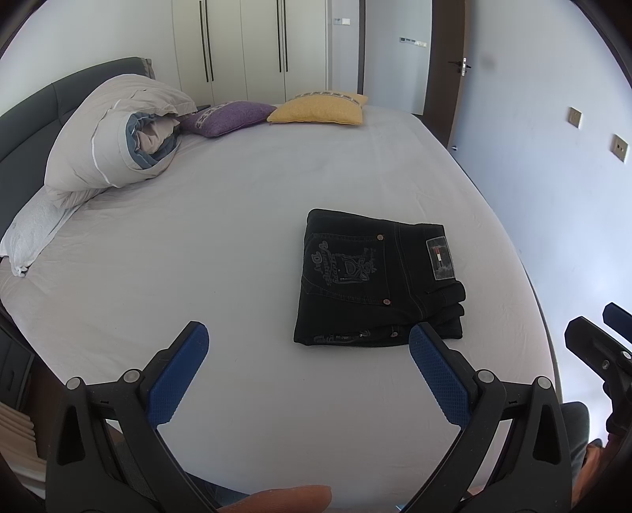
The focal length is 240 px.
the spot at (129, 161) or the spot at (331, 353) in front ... the spot at (331, 353)
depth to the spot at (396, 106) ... 312.5 cm
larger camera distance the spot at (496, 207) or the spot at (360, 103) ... the spot at (496, 207)
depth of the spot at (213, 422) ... 23.4 cm
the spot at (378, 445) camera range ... 21.6 cm
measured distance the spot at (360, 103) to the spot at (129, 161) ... 105.9 cm
